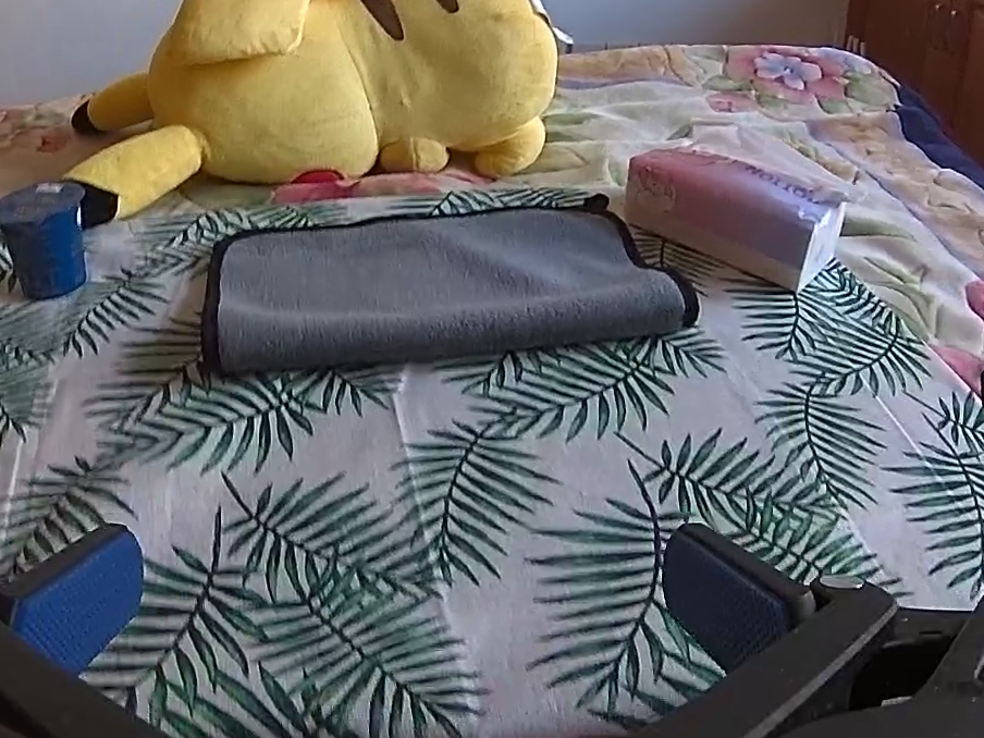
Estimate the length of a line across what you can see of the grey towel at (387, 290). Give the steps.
Physical size ≈ 27.3 cm
Opposite edges: (206, 305), (657, 269)
Apparent size = √((657 - 206)² + (305 - 269)²) = 452 px
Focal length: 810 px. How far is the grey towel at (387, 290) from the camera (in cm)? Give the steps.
Depth = focal length · physical size / apparent size = 810 · 27.3 / 452 = 48.9 cm
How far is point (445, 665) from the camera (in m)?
0.282
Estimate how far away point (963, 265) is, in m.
0.595
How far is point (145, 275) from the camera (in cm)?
53.3
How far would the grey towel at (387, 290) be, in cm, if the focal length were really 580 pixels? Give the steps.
Depth = focal length · physical size / apparent size = 580 · 27.3 / 452 = 35.0 cm
